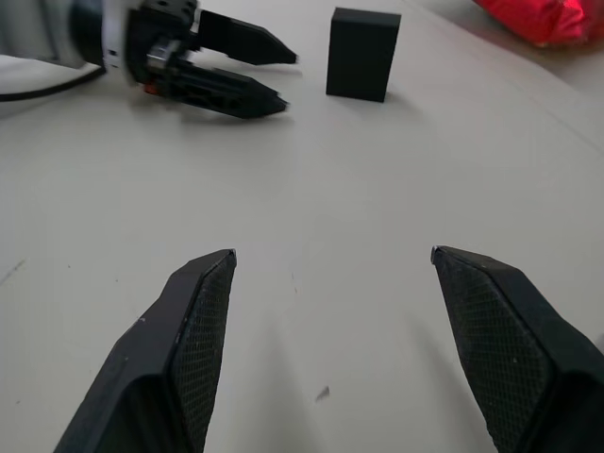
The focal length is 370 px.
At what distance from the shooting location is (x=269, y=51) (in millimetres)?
292

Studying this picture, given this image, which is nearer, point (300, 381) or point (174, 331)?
point (174, 331)

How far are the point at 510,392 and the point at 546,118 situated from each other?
0.288 metres

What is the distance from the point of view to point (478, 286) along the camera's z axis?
7.9 centimetres

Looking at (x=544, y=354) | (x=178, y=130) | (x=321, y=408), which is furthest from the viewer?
(x=178, y=130)

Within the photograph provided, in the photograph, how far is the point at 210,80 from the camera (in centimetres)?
23.7

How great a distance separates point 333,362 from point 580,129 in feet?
0.867

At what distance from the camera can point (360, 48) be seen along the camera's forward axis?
0.253 metres

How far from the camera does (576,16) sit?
1.018 feet

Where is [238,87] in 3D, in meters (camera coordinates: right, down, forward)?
(-0.038, -0.089, 0.239)

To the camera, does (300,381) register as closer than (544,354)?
No

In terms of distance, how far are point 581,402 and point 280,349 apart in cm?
10.9

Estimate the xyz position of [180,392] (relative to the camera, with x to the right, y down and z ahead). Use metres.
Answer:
(-0.019, 0.027, 0.061)

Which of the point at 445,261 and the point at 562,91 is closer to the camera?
the point at 445,261

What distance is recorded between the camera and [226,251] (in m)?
0.100

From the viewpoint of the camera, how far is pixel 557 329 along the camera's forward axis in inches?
2.48

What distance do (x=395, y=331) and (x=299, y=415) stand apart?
0.169ft

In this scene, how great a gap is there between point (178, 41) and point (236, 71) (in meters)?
0.069

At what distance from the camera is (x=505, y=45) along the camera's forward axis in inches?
14.61

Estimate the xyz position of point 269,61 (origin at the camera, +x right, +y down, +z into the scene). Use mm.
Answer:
(-23, -132, 298)

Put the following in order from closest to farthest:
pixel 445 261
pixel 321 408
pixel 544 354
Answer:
pixel 544 354
pixel 445 261
pixel 321 408

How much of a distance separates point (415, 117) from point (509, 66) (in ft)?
0.472

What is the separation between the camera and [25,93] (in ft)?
0.863
